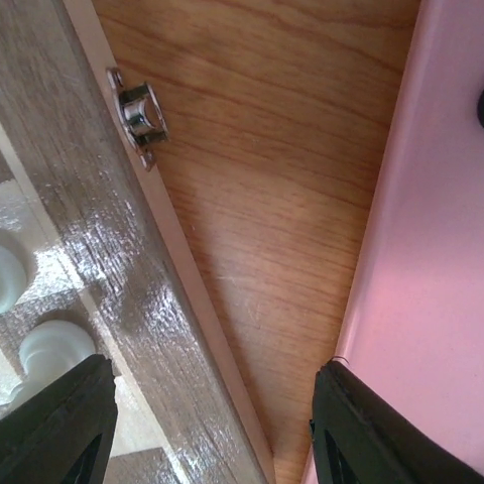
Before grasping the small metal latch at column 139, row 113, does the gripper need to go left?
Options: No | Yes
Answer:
Yes
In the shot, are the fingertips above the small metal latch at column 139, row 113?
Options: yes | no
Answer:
no
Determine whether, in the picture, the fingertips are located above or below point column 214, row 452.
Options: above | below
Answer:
above
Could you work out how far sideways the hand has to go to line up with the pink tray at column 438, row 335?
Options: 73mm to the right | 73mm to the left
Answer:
73mm to the right
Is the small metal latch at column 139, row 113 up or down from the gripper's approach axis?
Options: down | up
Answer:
up
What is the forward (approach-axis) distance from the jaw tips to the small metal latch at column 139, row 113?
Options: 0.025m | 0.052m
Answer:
0.025m
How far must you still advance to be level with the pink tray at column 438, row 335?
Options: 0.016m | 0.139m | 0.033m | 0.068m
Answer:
0.033m
